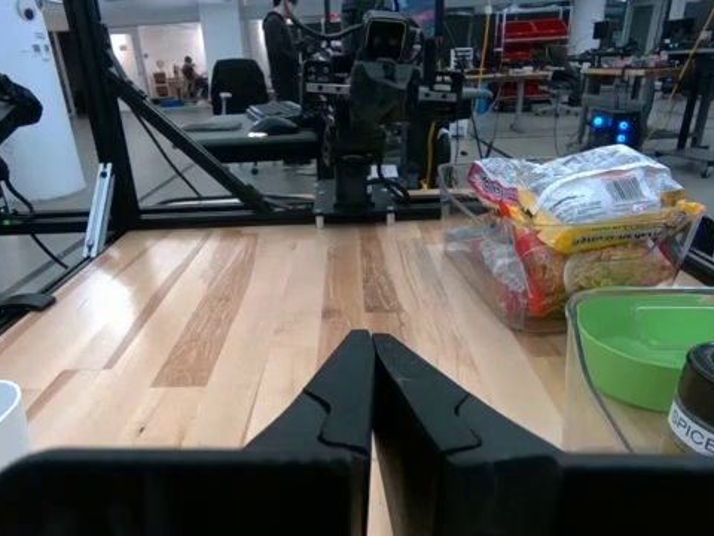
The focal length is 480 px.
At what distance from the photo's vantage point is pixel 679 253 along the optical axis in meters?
0.431

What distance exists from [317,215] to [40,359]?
42.5cm

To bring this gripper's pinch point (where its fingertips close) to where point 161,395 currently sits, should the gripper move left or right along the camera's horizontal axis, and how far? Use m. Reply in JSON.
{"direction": "left", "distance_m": 0.158}

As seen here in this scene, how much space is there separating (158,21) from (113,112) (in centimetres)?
425.5

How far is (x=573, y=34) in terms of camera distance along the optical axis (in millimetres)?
4861

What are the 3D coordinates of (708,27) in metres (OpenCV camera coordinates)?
(2.983, -2.044, 4.283)

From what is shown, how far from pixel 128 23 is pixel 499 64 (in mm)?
3499

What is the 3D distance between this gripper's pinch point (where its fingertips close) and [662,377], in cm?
29.4

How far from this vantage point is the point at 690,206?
42.1cm

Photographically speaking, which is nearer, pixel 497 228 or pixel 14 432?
pixel 14 432

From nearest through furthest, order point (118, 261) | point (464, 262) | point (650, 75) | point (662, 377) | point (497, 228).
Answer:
point (662, 377) → point (497, 228) → point (464, 262) → point (118, 261) → point (650, 75)

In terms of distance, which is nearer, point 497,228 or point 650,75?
point 497,228

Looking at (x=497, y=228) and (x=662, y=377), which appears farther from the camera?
(x=497, y=228)

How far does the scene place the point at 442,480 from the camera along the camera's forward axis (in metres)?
0.060

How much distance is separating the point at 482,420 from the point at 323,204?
70.7cm

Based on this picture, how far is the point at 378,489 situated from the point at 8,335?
404 millimetres

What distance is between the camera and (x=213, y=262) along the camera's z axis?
0.619m

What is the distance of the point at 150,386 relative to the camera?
38.0 cm

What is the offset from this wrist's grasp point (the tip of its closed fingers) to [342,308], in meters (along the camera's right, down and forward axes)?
(-0.020, 0.023, 0.390)

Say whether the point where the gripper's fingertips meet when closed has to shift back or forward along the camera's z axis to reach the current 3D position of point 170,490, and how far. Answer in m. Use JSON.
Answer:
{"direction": "back", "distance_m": 0.075}

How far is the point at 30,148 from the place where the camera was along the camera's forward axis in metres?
3.368

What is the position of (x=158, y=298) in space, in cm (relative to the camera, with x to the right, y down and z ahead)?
(-22.4, 3.4, 53.0)

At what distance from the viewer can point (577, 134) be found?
195.22 inches

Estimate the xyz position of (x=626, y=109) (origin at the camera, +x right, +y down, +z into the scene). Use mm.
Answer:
(2590, -1525, 4795)

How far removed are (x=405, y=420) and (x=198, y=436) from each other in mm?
296

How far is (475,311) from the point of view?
1.601ft

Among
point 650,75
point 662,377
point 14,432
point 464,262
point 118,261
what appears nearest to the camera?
point 14,432
